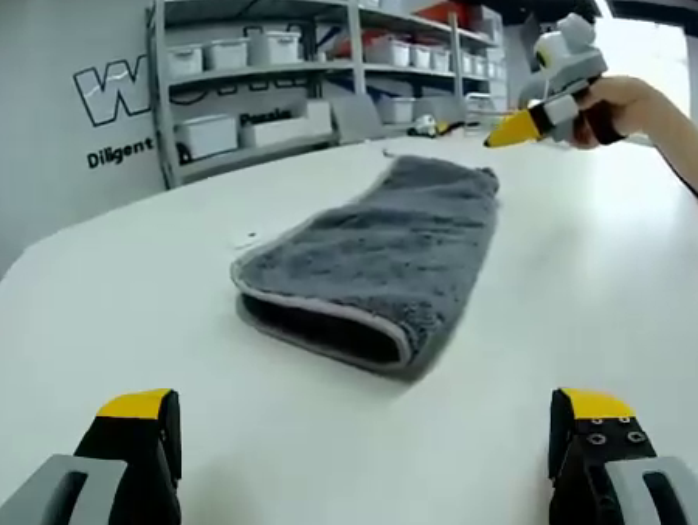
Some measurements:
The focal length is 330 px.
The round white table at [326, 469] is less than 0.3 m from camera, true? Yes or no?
yes
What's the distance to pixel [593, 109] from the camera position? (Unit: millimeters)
Pixel [593, 109] sits about 267 mm away.
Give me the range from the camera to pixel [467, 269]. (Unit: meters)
Estimated at 0.241 m.
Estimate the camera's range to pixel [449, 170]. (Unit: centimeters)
Roughly 42.7 cm from the viewpoint.
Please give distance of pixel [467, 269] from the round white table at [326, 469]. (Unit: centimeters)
Close to 17.7 cm.
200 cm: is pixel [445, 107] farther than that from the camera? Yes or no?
yes
